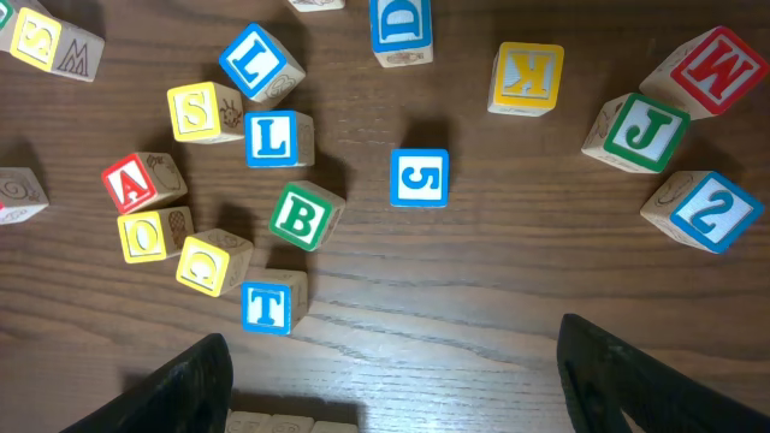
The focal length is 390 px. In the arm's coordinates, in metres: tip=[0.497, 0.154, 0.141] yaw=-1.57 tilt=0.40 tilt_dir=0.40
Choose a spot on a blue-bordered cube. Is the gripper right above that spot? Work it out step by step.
Blue-bordered cube: pixel (418, 164)
Where the gripper would land: (420, 257)
Error right in the picture ≈ 0.000 m
Error up in the picture ≈ 0.054 m
Picture right, in the arm's axes = (cos(yaw), sin(yaw)) = (cos(-1.57), sin(-1.57)) = (0.001, -1.000)
Picture up, in the arm's axes = (-sin(yaw), cos(yaw)) = (1.000, 0.001)
Move = error right · picture right + error up · picture up = 0.000 · (0.001, -1.000) + 0.054 · (1.000, 0.001) = (0.054, 0.000) m
Goal = tip + move = (0.497, 0.154) + (0.054, 0.000) = (0.551, 0.154) m
Distance to move = √(0.054² + 0.000²) = 0.054 m
Lined up (within 0.02 m)? 0.054 ≥ 0.02, so no
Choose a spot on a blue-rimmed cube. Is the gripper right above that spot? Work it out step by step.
Blue-rimmed cube: pixel (702, 209)
Where the gripper would land: (420, 257)
Error right in the picture ≈ 0.134 m
Error up in the picture ≈ 0.033 m
Picture right, in the arm's axes = (cos(yaw), sin(yaw)) = (cos(-1.57), sin(-1.57)) = (0.001, -1.000)
Picture up, in the arm's axes = (-sin(yaw), cos(yaw)) = (1.000, 0.001)
Move = error right · picture right + error up · picture up = 0.134 · (0.001, -1.000) + 0.033 · (1.000, 0.001) = (0.033, -0.134) m
Goal = tip + move = (0.497, 0.154) + (0.033, -0.134) = (0.530, 0.020) m
Distance to move = √(0.033² + (-0.134)²) = 0.138 m
Lined up (within 0.02 m)? 0.138 ≥ 0.02, so no
